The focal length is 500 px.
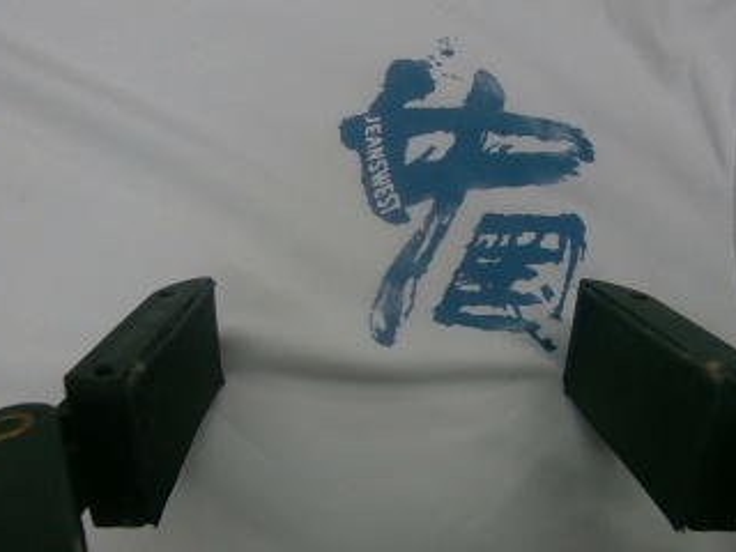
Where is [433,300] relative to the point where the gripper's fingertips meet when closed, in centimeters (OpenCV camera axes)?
(1.3, 0.0, 2.0)

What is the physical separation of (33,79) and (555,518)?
0.625ft

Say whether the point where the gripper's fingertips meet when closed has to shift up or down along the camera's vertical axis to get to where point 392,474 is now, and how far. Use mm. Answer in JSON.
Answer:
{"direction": "down", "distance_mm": 41}

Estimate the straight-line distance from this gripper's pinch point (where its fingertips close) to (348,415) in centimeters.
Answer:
3.1

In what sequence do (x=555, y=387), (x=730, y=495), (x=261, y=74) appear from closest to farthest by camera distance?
(x=730, y=495)
(x=555, y=387)
(x=261, y=74)

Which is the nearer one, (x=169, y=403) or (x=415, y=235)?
(x=169, y=403)

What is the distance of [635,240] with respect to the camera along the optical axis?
0.144 meters

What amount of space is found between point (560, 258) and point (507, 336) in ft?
0.093

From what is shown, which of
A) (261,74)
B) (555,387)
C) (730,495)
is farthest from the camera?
(261,74)

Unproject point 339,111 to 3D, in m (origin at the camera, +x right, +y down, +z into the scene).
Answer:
(-0.009, -0.051, 0.153)

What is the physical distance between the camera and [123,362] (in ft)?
0.216

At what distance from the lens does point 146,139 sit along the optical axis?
0.144m

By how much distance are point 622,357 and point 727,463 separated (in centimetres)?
2.1

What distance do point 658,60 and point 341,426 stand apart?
154mm

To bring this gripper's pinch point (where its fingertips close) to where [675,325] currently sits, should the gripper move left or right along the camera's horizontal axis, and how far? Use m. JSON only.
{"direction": "right", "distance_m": 0.044}

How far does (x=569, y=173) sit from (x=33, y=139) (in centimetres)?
16.0

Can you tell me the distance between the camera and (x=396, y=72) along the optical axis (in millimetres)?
160

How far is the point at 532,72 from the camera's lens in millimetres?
163

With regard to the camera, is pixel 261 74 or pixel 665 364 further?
pixel 261 74

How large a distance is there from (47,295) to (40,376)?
0.022m

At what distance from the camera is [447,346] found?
12.8 centimetres

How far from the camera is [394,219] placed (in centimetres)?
14.1

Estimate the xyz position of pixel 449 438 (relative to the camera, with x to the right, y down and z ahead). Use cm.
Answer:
(2.0, 3.9, 12.2)

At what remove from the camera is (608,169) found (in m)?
0.151

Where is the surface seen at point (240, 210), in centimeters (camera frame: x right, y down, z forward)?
(-3.6, -1.8, 13.9)

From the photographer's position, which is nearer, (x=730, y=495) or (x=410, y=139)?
(x=730, y=495)

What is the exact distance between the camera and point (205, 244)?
0.447ft
